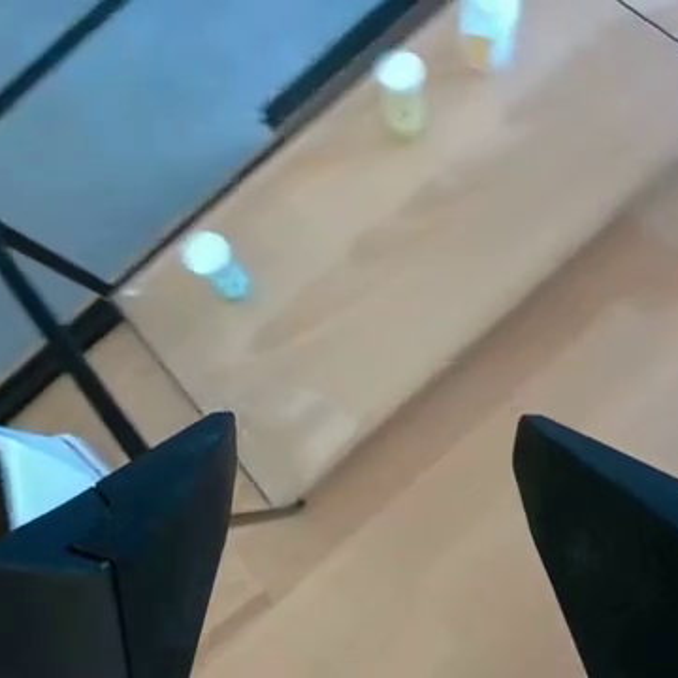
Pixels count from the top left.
| the green-topped bottle near (213, 262) from gripper fingertips | 27.5 cm |
